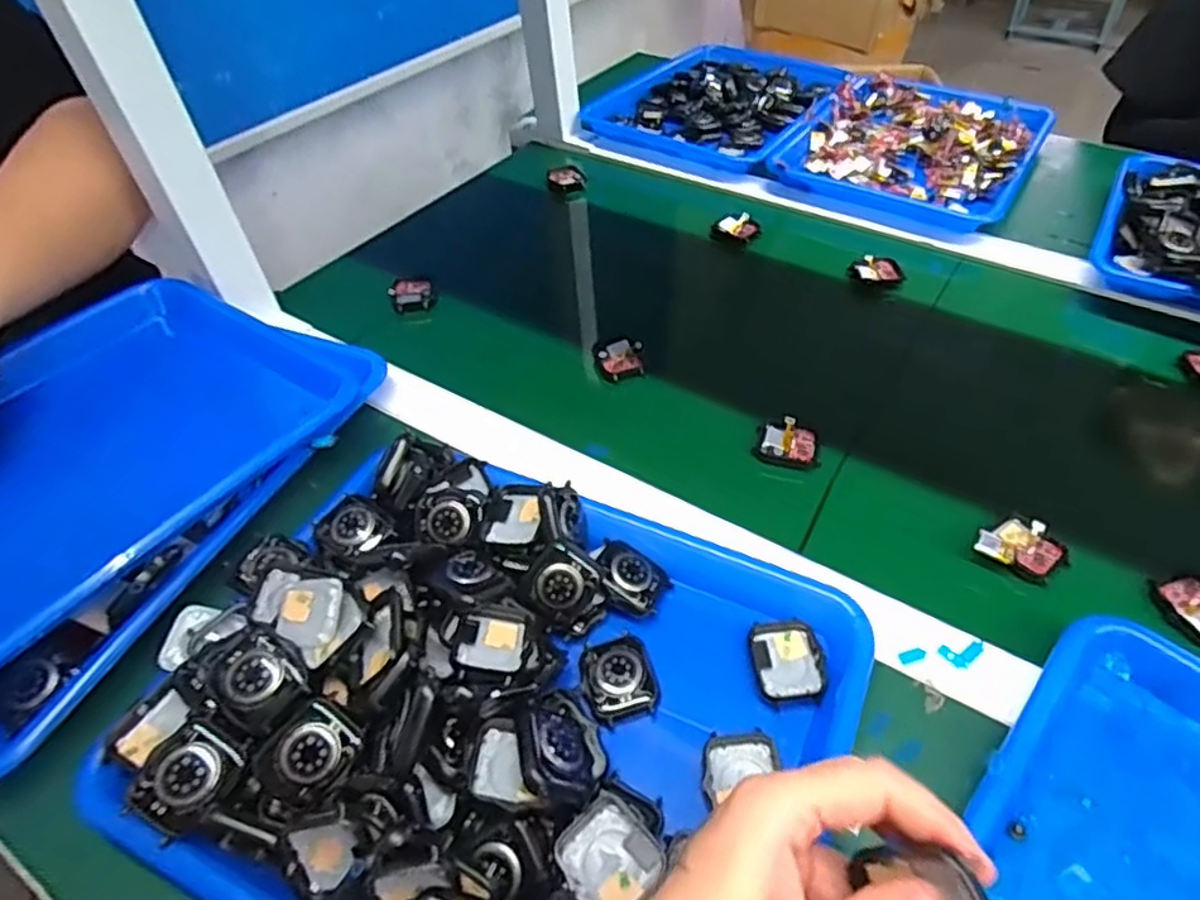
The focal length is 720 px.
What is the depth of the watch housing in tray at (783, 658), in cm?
39.9
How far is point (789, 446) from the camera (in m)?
0.520
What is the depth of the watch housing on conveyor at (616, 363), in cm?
59.6
